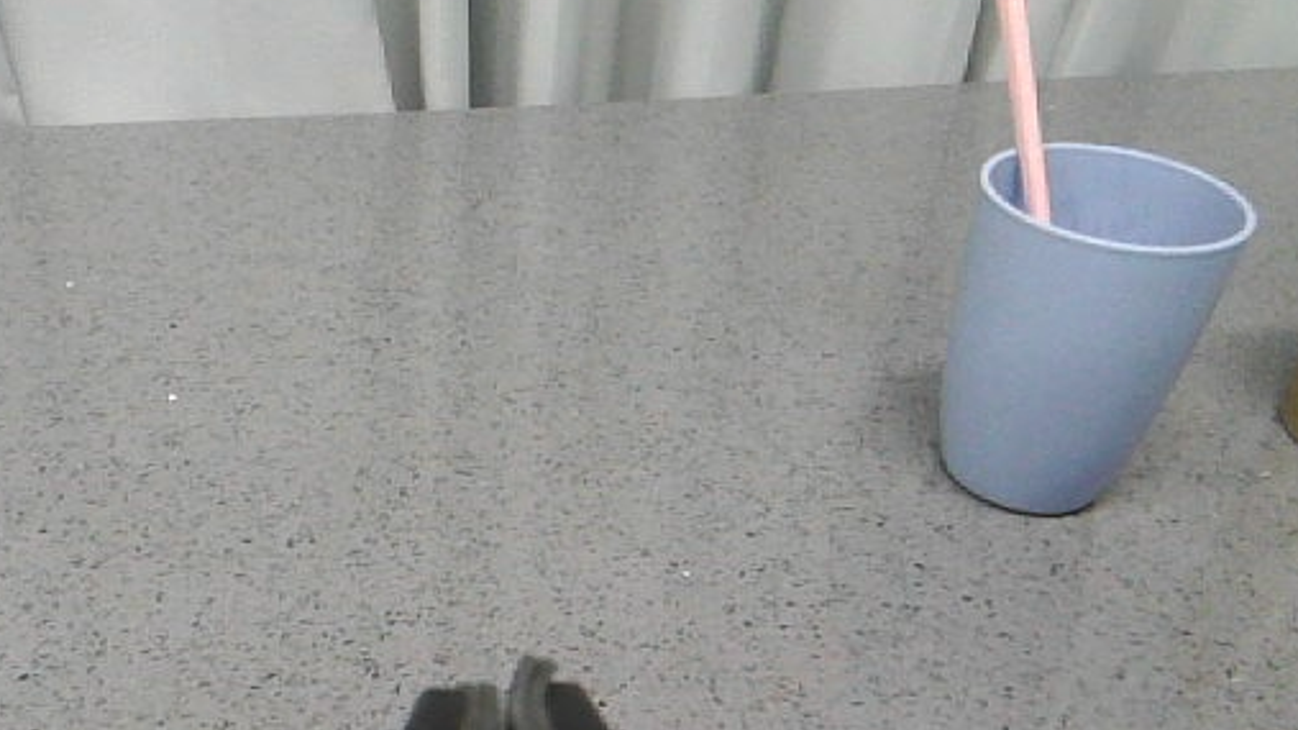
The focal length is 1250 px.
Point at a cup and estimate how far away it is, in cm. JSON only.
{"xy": [1086, 308], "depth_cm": 36.6}
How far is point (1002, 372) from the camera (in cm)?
39.5
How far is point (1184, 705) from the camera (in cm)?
35.8
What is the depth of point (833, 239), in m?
0.595
